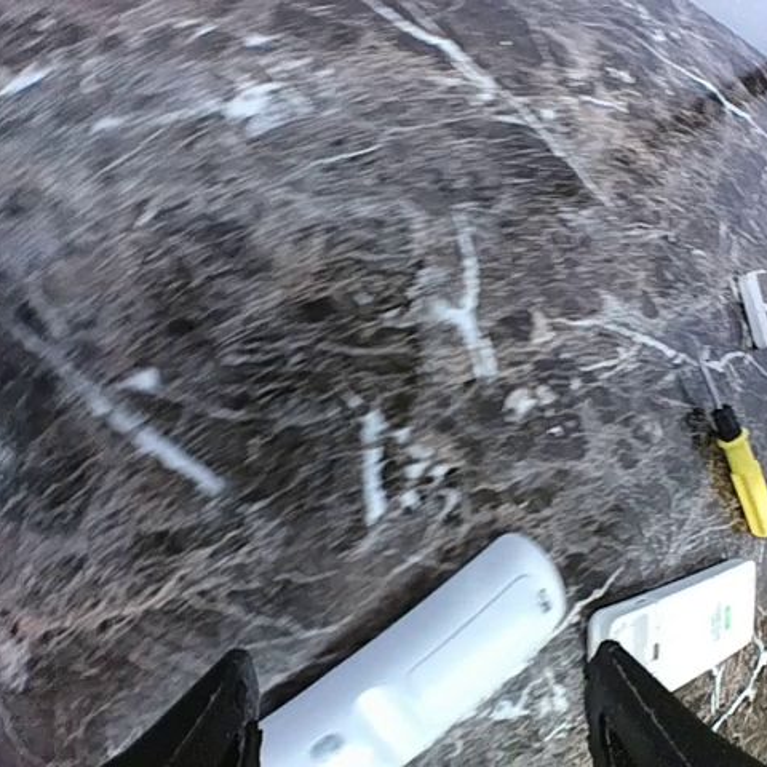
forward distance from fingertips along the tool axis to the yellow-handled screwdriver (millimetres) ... 181
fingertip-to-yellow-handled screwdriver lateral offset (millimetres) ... right by 185
